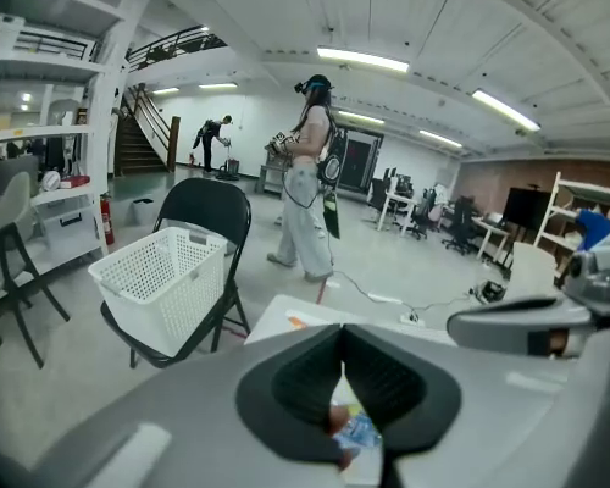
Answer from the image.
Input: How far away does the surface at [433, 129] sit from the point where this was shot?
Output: 351.0 centimeters.
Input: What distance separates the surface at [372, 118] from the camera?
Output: Depth: 390.0 centimeters.
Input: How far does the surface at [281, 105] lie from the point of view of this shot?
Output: That's 371.1 centimeters.
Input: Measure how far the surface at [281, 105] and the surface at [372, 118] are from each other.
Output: 232.0 centimeters or so.
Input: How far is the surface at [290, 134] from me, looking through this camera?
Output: Roughly 120.8 centimeters from the viewpoint.
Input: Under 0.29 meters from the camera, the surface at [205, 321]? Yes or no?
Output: No
